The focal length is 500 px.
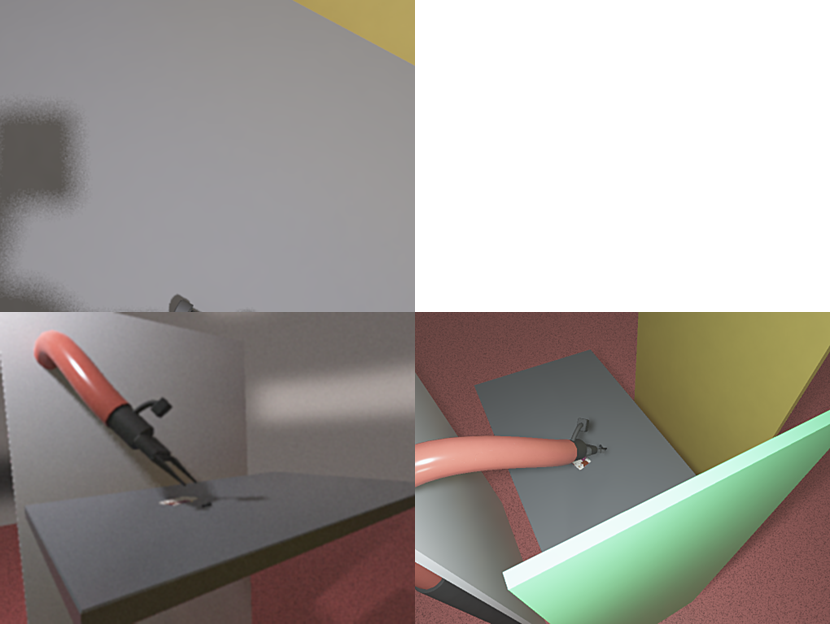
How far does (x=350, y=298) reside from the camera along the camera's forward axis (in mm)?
218

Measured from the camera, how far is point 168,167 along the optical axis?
0.258 meters

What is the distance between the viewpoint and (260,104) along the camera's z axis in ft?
0.972

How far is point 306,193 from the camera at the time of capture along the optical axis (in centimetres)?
25.5

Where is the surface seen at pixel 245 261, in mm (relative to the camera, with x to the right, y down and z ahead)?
(17, 48, 225)

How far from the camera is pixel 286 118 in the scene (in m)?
0.290

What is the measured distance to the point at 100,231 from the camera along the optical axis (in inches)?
9.01

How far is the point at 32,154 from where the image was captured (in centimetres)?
25.5

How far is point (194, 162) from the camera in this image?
262 mm

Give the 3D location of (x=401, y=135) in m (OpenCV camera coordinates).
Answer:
(0.112, -0.012, 0.289)

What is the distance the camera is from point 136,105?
0.940 feet

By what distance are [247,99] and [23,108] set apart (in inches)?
5.08

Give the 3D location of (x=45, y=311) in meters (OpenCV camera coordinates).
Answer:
(-0.066, 0.064, 0.201)
